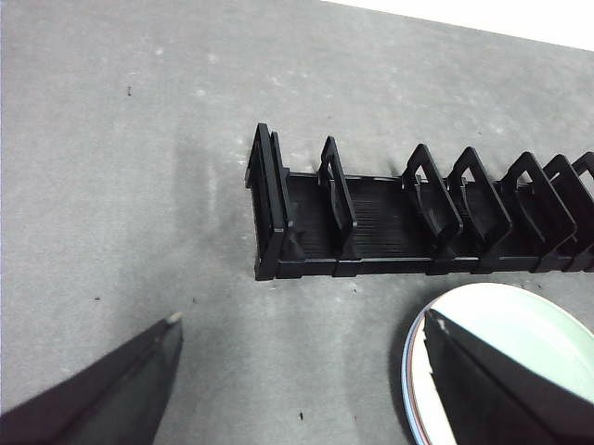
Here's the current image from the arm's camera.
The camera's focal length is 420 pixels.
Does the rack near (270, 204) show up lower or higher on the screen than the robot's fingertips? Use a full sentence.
The rack near (270, 204) is higher in the picture.
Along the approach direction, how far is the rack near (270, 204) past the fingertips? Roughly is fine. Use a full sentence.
Along where the gripper points, the separation between its tips and the rack near (270, 204) is 21 cm.
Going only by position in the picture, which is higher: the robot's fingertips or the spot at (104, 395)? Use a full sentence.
In the picture, the robot's fingertips appear higher than the spot at (104, 395).
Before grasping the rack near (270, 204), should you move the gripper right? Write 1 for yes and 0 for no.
0
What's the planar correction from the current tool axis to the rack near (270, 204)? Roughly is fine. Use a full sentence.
To line the gripper up with the rack near (270, 204) in its own frame, it should move 3 cm to the left and 3 cm down.
